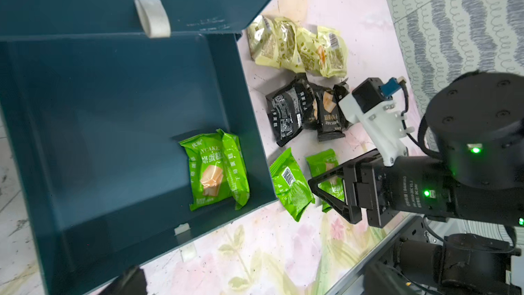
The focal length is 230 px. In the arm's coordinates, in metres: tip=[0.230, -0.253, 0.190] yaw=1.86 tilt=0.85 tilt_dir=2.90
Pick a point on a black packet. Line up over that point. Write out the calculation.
Black packet: pixel (330, 127)
Going straight down, the gripper lands at: (187, 241)
Gap right in the image ≈ 0.218 m
Gap up in the image ≈ 0.137 m
Image right, in the arm's axes = (cos(yaw), sin(yaw)) = (cos(1.86), sin(1.86)) = (-0.285, 0.958)
Image up, in the arm's axes = (-sin(yaw), cos(yaw)) = (-0.958, -0.285)
Move = gap right × image right + gap up × image up = 0.218 × (-0.285, 0.958) + 0.137 × (-0.958, -0.285) = (-0.193, 0.170) m
New position = tip + move = (0.230, -0.253) + (-0.193, 0.170) = (0.037, -0.083) m
Length of the move = √((-0.193)² + 0.170²) = 0.257 m
Already lined up (within 0.02 m)? 0.257 ≥ 0.02, so no
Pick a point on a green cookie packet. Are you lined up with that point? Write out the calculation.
Green cookie packet: pixel (291, 189)
Going straight down, the gripper lands at: (187, 241)
Gap right in the image ≈ 0.140 m
Gap up in the image ≈ 0.046 m
Image right, in the arm's axes = (cos(yaw), sin(yaw)) = (cos(1.86), sin(1.86)) = (-0.285, 0.958)
Image up, in the arm's axes = (-sin(yaw), cos(yaw)) = (-0.958, -0.285)
Move = gap right × image right + gap up × image up = 0.140 × (-0.285, 0.958) + 0.046 × (-0.958, -0.285) = (-0.084, 0.121) m
New position = tip + move = (0.230, -0.253) + (-0.084, 0.121) = (0.146, -0.132) m
Length of the move = √((-0.084)² + 0.121²) = 0.147 m
Lined up (within 0.02 m)? 0.147 ≥ 0.02, so no
